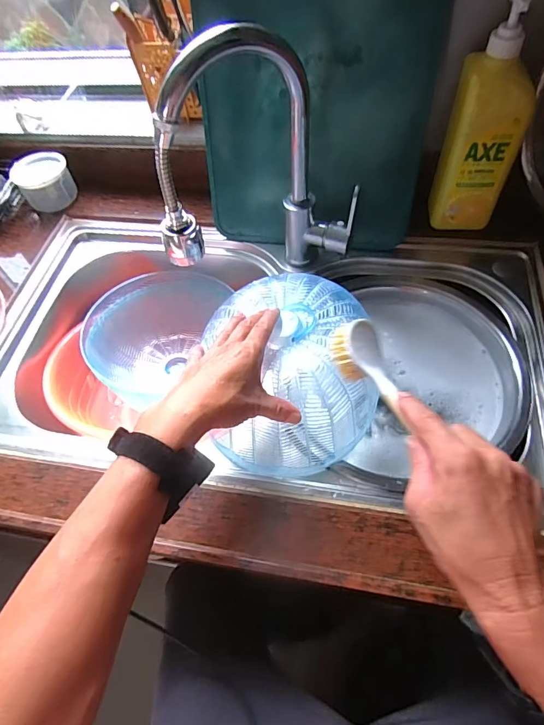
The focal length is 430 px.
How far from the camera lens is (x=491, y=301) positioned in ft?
2.041

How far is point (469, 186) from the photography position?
0.594 metres

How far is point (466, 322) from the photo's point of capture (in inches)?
24.79

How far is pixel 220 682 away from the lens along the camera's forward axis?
519mm

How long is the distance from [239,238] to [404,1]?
1.161ft

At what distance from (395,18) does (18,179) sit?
0.608 m

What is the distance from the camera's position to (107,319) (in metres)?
0.712

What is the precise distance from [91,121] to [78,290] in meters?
0.316

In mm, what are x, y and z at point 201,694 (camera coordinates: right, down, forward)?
(-83, 391, 506)

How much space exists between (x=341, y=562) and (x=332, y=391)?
168mm

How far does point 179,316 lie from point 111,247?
16.3 centimetres

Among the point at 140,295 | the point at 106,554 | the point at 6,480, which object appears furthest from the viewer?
the point at 140,295

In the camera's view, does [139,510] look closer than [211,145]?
Yes

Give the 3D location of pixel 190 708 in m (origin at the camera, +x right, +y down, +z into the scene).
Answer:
(-0.095, 0.400, 0.497)

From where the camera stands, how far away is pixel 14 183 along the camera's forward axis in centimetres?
71.3

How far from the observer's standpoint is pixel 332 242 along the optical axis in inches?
23.41

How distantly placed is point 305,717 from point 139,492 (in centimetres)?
36.1

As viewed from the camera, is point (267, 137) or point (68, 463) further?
point (267, 137)

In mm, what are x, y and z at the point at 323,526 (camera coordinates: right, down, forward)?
(53, 168, 442)

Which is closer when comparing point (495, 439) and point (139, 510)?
point (139, 510)

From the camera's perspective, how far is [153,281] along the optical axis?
0.754 meters

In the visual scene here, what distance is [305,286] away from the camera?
0.519 meters

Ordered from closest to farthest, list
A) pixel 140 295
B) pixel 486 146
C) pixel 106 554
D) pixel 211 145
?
pixel 106 554 < pixel 486 146 < pixel 211 145 < pixel 140 295
